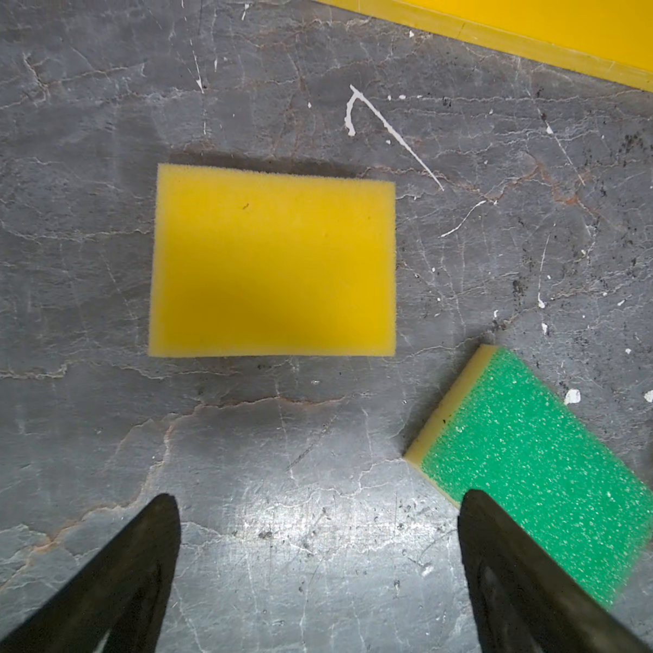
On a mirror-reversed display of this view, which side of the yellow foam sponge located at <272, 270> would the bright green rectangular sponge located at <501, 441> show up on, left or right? Left.
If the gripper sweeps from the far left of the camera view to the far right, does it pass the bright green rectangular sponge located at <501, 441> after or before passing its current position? After.
